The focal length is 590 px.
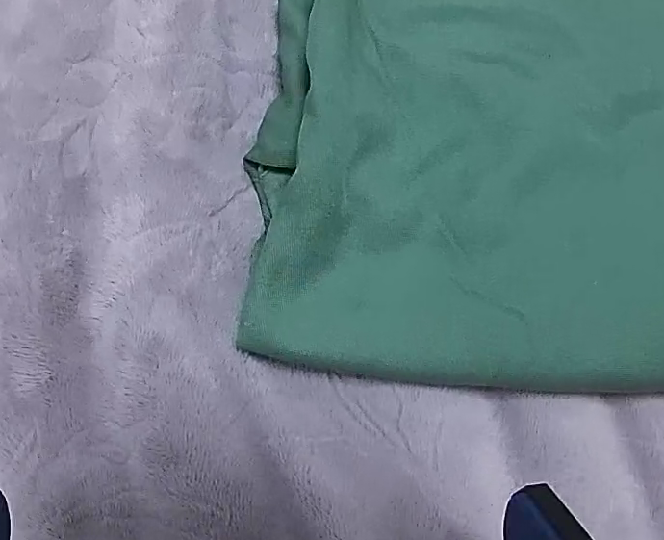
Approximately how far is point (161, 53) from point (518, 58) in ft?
0.499

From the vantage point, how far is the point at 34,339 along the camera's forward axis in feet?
0.640

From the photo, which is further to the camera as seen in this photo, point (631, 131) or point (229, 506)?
point (631, 131)

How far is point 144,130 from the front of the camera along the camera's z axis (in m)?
0.222

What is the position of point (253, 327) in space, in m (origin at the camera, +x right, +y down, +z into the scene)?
(-0.025, 0.019, 0.192)

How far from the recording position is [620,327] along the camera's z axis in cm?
21.0

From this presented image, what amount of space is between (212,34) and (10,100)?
90mm

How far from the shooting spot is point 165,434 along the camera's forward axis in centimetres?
19.3

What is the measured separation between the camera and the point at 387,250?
0.680 feet

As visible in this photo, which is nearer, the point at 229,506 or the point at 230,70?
the point at 229,506

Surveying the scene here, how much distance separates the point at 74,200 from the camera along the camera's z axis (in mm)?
212

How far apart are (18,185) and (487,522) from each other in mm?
222

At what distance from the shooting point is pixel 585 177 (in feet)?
0.756

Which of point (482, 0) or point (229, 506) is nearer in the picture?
point (229, 506)

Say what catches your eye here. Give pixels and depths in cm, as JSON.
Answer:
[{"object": "green shirt", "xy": [614, 120], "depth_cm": 24.2}]

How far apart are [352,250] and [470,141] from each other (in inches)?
2.68

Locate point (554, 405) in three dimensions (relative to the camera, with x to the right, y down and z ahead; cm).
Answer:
(8.7, 5.0, 21.4)

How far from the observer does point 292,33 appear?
22.8 cm
